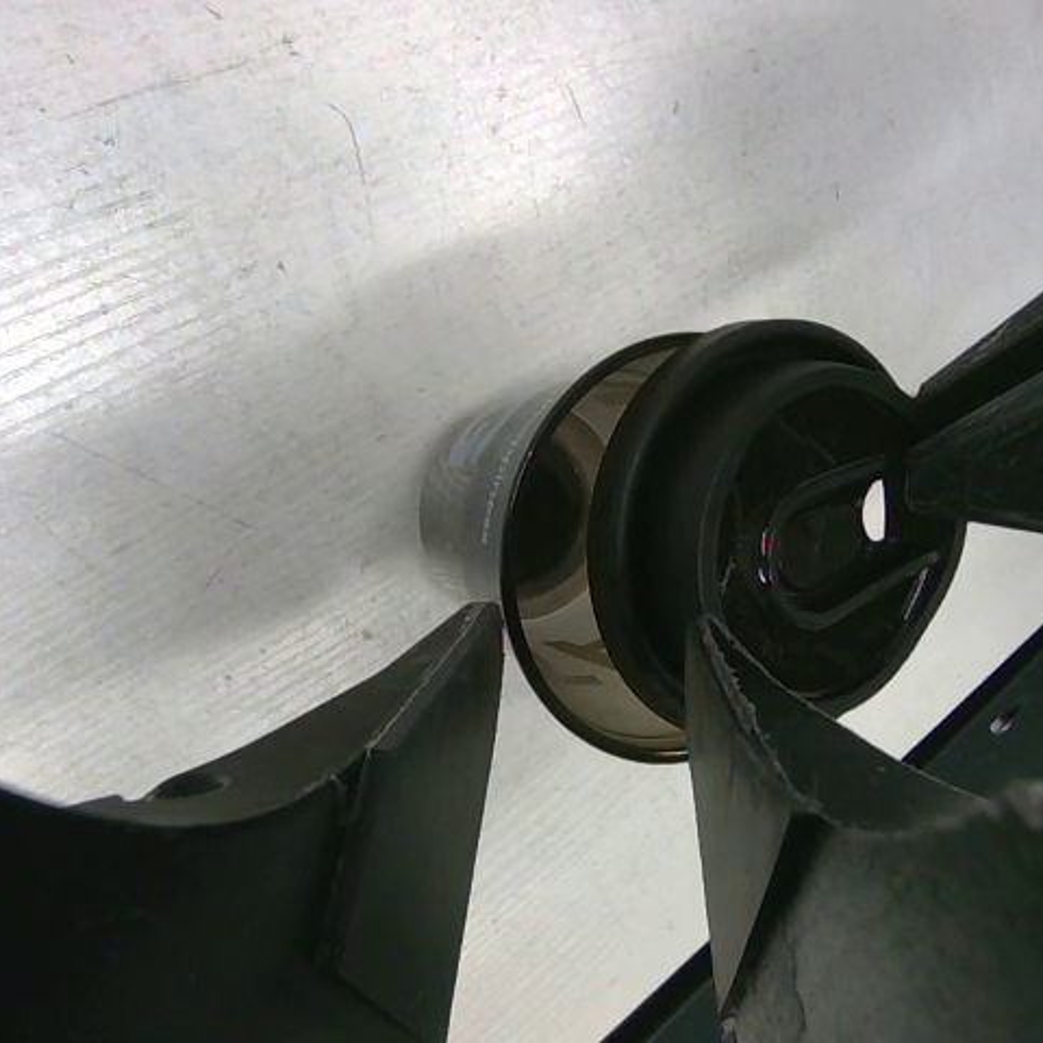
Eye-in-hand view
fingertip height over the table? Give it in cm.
10.6

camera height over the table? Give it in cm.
23.4

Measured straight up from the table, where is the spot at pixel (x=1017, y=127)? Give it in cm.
0.0

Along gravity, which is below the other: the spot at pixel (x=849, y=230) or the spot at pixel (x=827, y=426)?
spot at pixel (x=849, y=230)

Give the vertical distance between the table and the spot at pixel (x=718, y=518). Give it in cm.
11.7

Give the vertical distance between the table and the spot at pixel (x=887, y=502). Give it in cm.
11.3

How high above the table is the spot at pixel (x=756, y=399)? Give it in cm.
11.4

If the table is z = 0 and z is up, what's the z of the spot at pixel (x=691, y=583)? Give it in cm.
11.6

